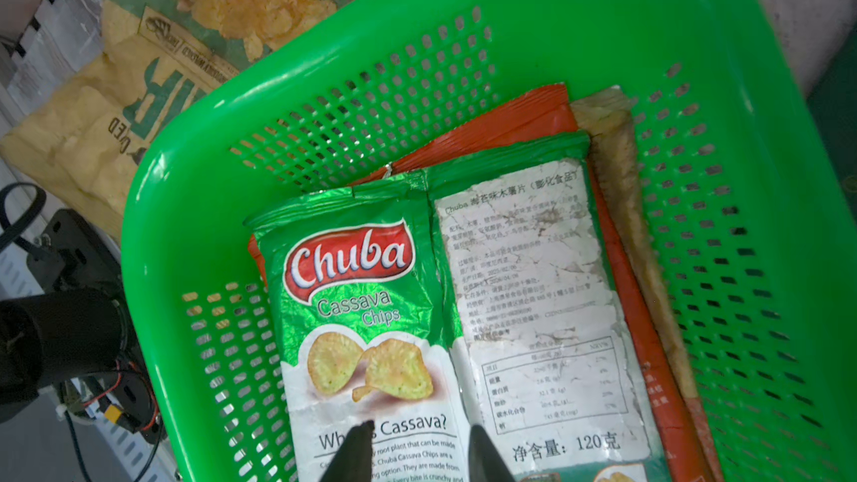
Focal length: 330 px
The three-part move needed to put the fingertips on the green basket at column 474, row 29 is 2.1 cm to the right, 10.3 cm up and 10.3 cm forward.
